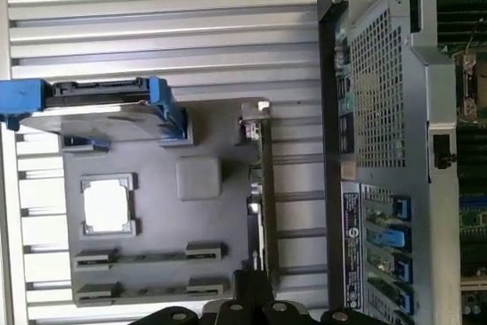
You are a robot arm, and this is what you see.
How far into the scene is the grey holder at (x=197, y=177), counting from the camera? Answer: 223 millimeters
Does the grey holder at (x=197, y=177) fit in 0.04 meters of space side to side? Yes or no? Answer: yes
